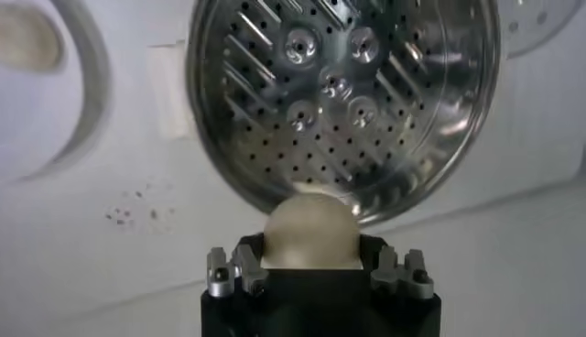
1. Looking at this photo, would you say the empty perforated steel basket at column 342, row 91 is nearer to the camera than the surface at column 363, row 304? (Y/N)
N
